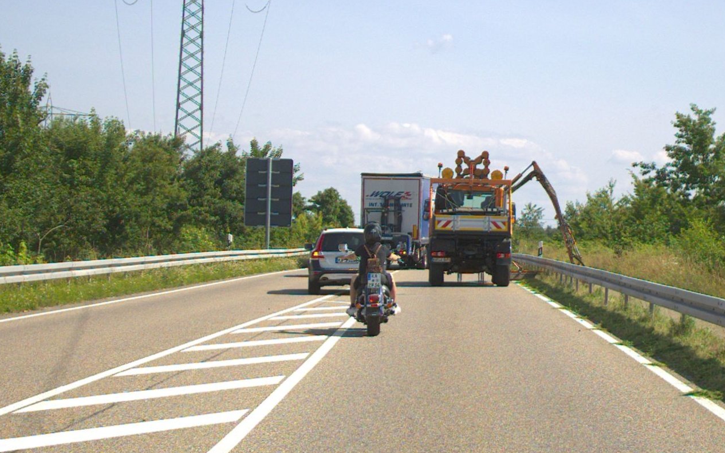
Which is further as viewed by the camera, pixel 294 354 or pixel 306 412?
pixel 294 354

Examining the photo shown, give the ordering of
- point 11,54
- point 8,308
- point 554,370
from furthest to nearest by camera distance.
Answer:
point 11,54 > point 8,308 > point 554,370

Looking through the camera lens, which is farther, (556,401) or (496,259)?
(496,259)

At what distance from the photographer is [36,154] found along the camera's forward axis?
65079mm

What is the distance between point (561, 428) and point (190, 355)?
8.51 meters

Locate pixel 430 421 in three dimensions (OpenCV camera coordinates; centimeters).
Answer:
(54, 153, 1546)

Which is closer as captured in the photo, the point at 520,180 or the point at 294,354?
the point at 294,354

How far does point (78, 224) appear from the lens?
238 feet

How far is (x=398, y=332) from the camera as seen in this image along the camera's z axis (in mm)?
27729

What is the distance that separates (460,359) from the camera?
2258 cm

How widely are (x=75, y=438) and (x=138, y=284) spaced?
29.5 m

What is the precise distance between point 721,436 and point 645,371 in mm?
6414

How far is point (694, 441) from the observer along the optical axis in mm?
14106

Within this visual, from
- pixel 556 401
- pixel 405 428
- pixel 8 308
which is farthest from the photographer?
pixel 8 308

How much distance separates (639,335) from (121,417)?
44.1ft

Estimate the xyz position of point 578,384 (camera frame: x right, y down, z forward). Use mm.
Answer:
(2124, 1540, 19194)

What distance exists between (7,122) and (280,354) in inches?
1664

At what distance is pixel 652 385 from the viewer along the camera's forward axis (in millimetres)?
19278

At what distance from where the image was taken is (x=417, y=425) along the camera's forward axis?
15200 millimetres

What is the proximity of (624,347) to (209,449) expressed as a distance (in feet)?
41.2

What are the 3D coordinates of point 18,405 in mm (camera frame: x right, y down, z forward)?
(-2883, 1486, 16524)

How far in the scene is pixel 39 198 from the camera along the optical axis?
65.8 m

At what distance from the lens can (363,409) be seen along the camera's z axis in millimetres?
16419
